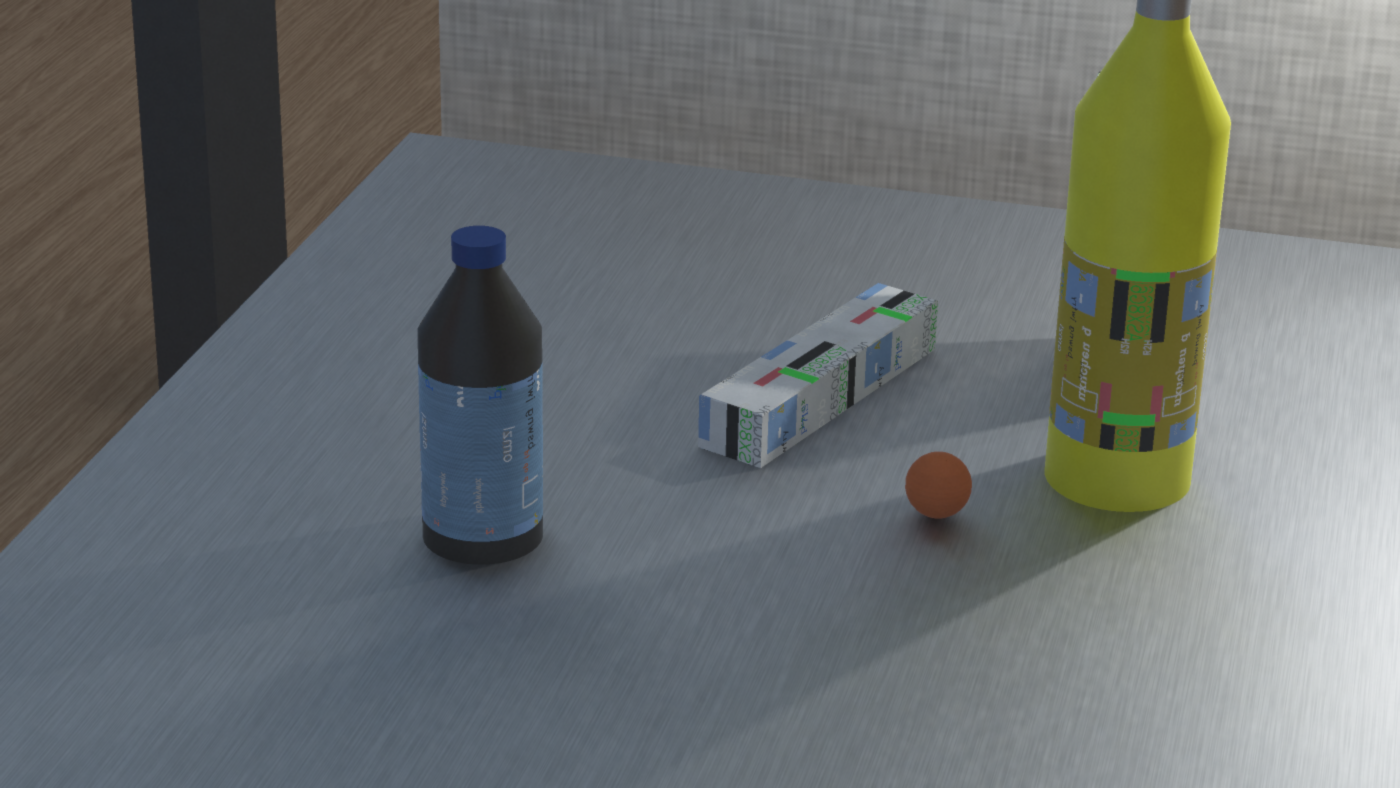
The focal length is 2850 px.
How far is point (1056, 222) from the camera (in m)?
2.08
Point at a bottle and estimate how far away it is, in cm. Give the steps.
Position in the image: (480, 410)
Opposite edges: (477, 225), (484, 564)
Apparent size = √((484 - 477)² + (564 - 225)²) = 339 px
True size ≈ 19.5 cm
Depth = focal length × true size / apparent size = 2850 × 19.5 / 339 = 163.9 cm
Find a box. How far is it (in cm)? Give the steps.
Position in the image: (816, 375)
Opposite edges: (794, 336), (841, 411)
Apparent size = √((841 - 794)² + (411 - 336)²) = 89 px
True size ≈ 5.7 cm
Depth = focal length × true size / apparent size = 2850 × 5.7 / 89 = 182.5 cm
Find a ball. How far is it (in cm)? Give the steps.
Position in the image: (938, 484)
Opposite edges: (915, 508), (961, 461)
Apparent size = √((961 - 915)² + (508 - 461)²) = 66 px
True size ≈ 3.8 cm
Depth = focal length × true size / apparent size = 2850 × 3.8 / 66 = 164.1 cm
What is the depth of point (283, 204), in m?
3.56
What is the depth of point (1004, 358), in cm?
186.9
